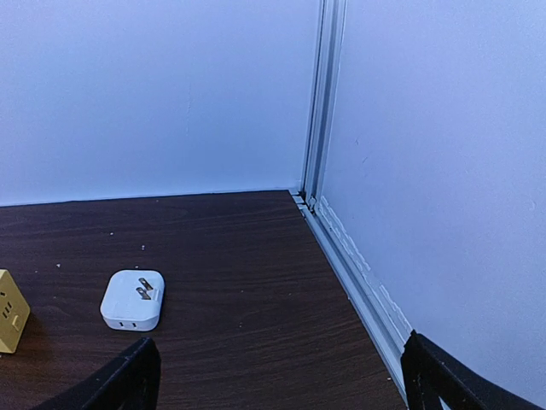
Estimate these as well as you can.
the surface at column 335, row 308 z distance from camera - 26.9 centimeters
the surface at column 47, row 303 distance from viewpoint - 22.3 centimeters
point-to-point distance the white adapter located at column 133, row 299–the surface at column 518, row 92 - 35.4 centimeters
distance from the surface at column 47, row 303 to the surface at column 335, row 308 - 30.1 centimeters
